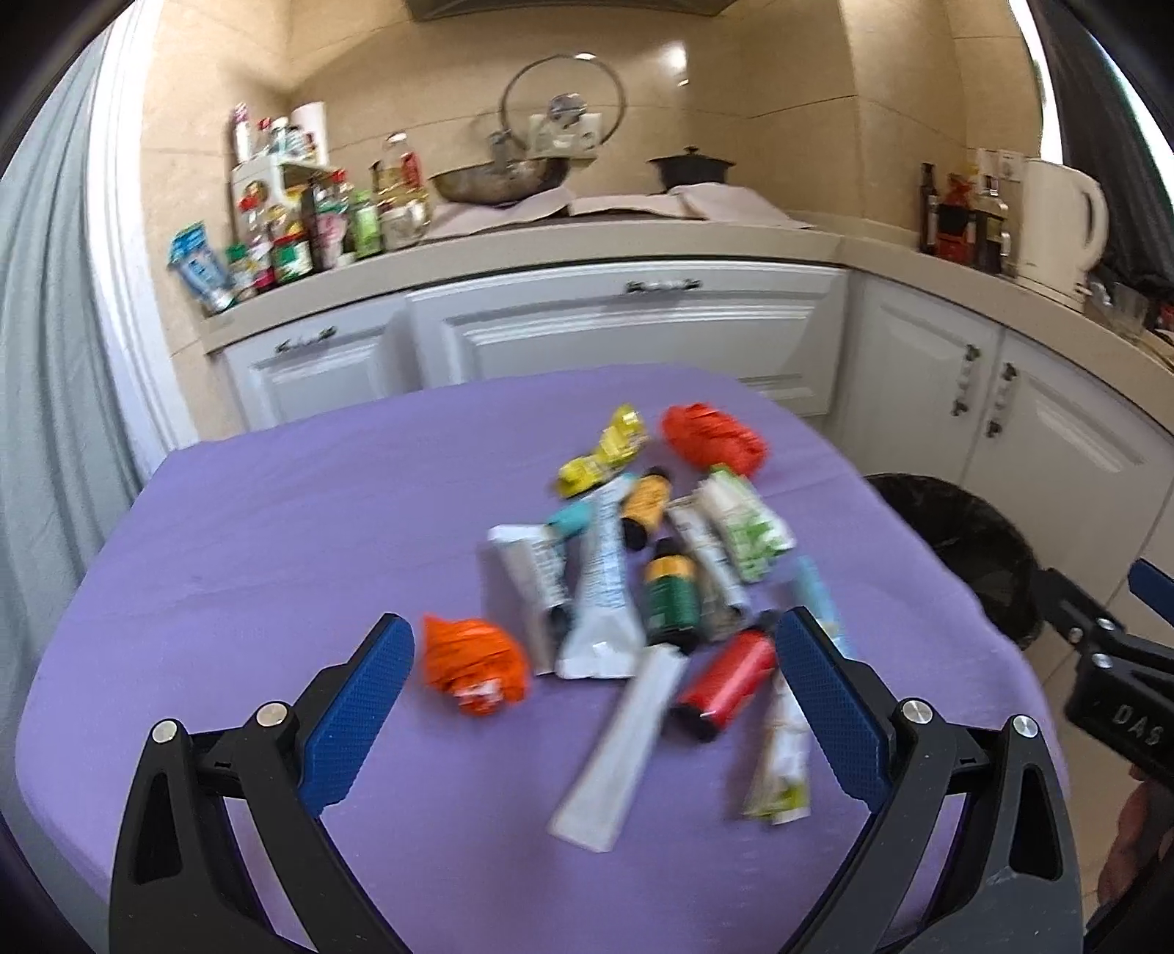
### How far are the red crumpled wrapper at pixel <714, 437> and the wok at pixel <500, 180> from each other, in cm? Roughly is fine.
73 cm.

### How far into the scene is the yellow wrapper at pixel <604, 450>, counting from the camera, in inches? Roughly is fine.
13 in.

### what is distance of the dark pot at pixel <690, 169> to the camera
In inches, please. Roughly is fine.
31 in.

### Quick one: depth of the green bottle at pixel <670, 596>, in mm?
207 mm.

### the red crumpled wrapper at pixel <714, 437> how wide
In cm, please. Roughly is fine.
5 cm.

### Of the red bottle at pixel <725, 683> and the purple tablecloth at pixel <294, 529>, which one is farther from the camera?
The purple tablecloth.

